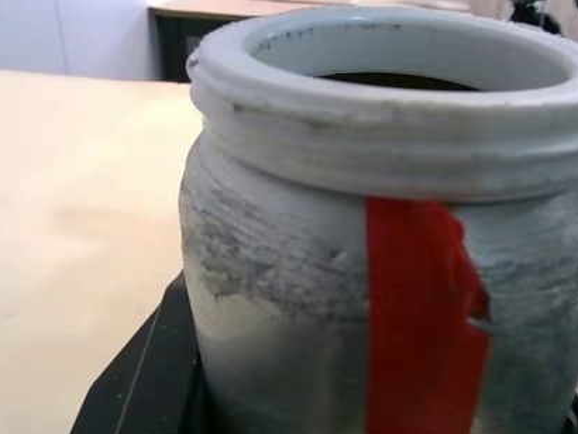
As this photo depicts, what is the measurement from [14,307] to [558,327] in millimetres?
281

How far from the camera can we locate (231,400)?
0.198 feet

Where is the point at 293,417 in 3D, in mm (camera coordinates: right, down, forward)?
(1, 21, 57)

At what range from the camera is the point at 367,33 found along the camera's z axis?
0.223ft

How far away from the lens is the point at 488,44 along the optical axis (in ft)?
0.215

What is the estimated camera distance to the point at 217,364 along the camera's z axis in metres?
0.060

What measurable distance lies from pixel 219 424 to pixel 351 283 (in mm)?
25

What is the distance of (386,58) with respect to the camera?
6.9 cm

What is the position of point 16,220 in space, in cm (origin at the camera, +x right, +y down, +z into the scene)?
(-17.5, 0.2, 36.4)

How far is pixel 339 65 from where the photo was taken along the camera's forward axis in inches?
2.69

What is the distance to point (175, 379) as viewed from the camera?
0.063m

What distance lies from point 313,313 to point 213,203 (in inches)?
0.61

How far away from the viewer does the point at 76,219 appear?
1.207ft

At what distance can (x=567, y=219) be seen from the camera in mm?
56

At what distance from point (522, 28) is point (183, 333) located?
0.055 metres

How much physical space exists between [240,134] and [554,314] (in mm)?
37

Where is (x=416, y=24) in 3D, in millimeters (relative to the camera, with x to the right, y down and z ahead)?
(16, -23, 67)
